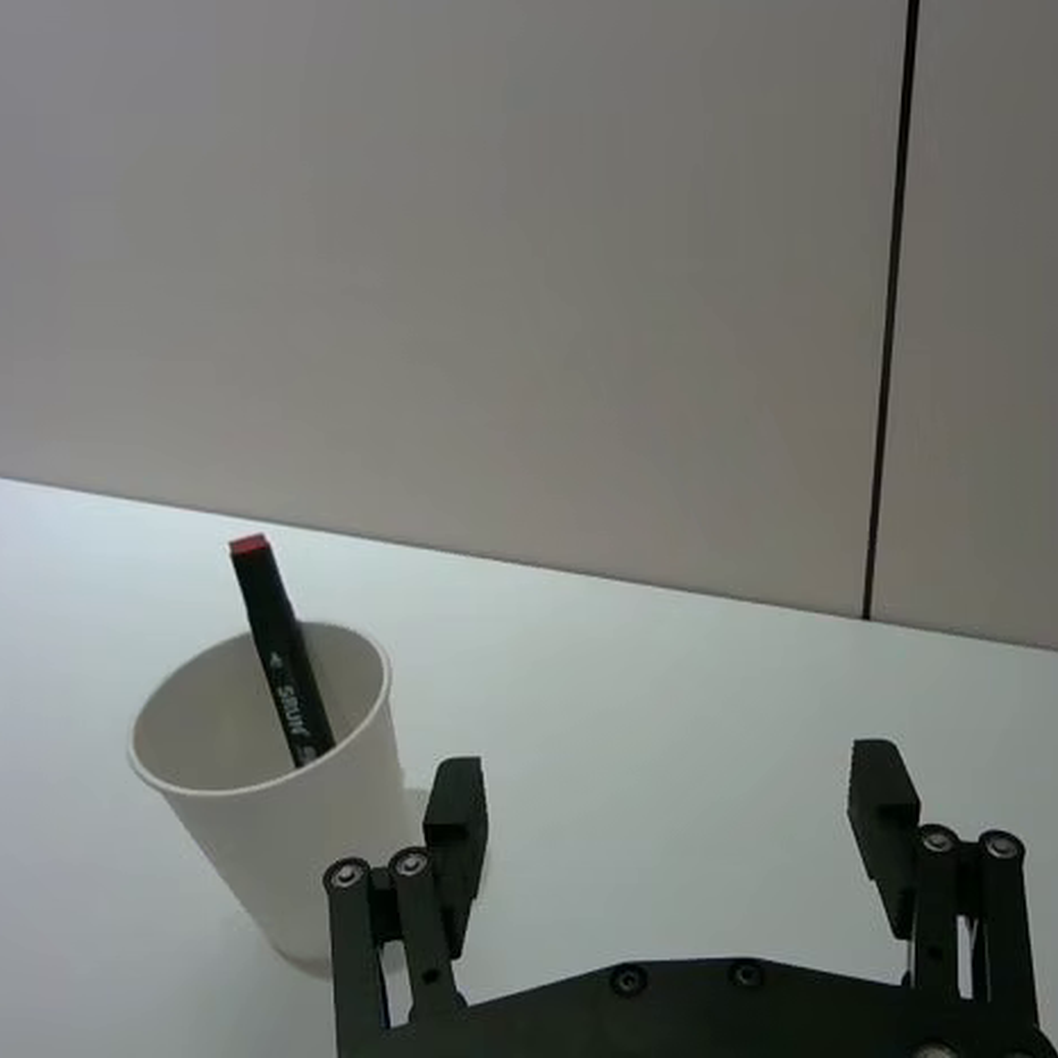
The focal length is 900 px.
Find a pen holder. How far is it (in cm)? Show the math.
Position in the image: (271, 820)
Endpoints: (204, 851), (389, 705)
Apparent size = √((389 - 204)² + (851 - 705)²) = 236 px
Real size ≈ 7.7 cm
Depth = focal length · real size / apparent size = 900 · 7.7 / 236 = 29.4 cm
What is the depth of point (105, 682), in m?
0.51
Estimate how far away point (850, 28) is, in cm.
35.5
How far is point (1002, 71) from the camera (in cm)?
34.5
